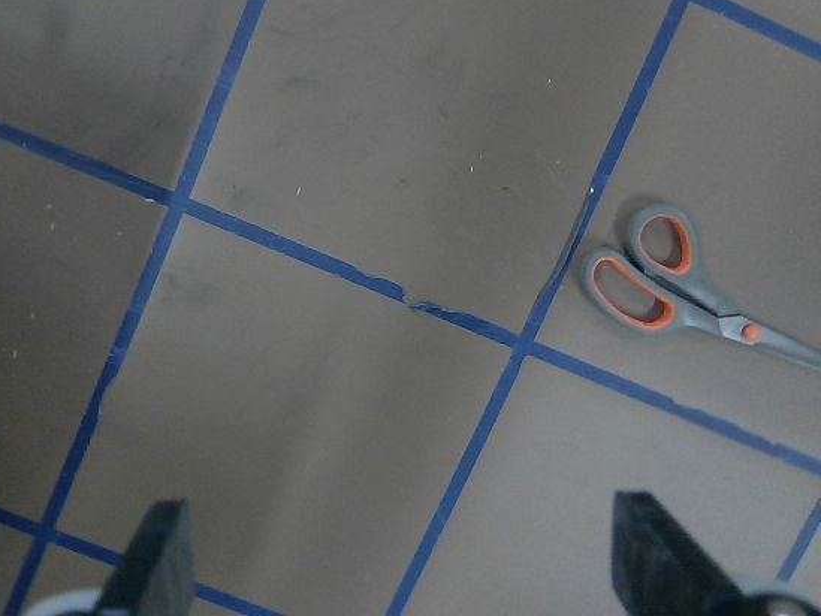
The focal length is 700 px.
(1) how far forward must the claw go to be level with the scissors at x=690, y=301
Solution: 28.9 centimetres.
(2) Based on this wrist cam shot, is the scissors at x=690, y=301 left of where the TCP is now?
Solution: Nope.
